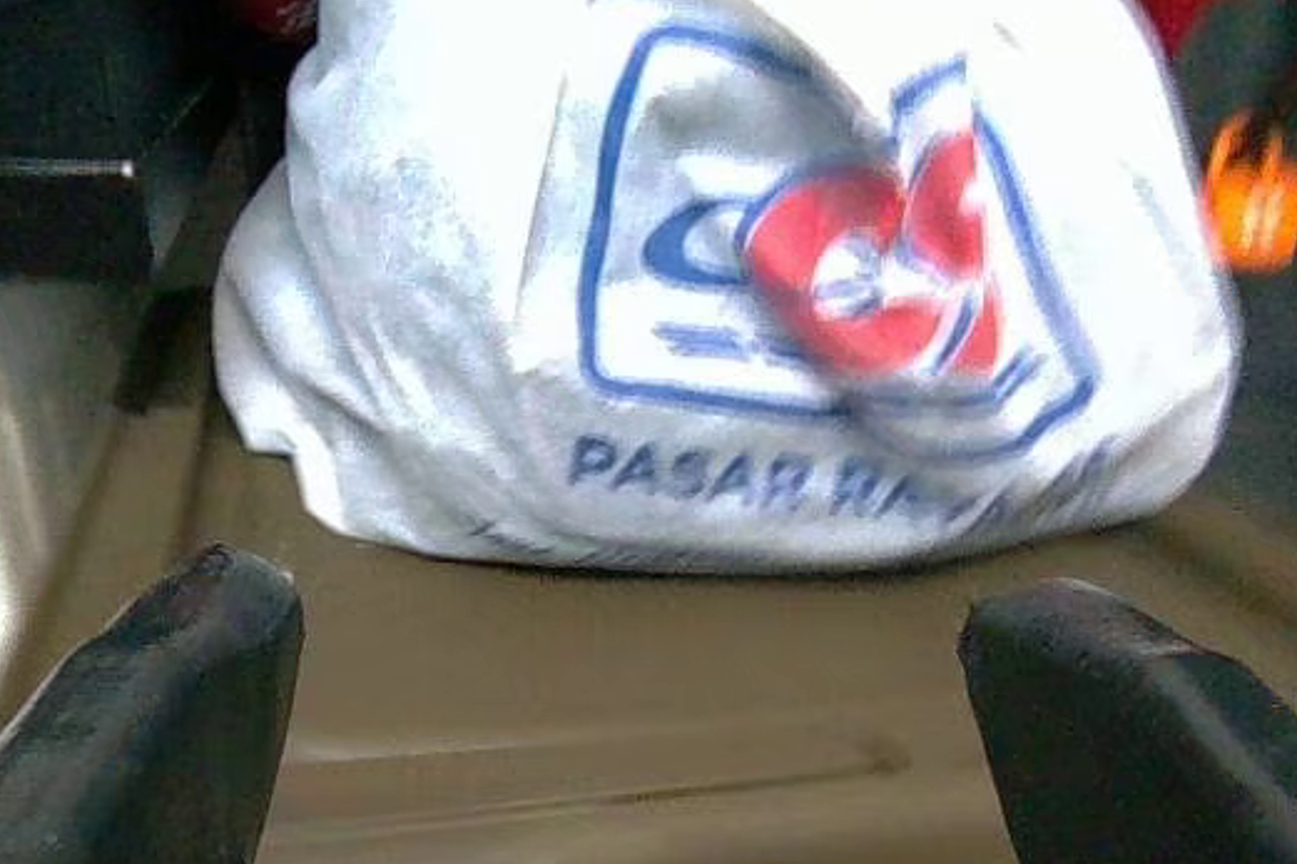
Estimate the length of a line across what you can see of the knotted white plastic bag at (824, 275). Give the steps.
Real size ≈ 34.9 cm
Edges: (217, 275), (1226, 275)
Apparent size = 1226 - 217 = 1009 px
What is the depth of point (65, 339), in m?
0.351
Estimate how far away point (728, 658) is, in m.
0.273
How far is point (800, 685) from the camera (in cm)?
26.3
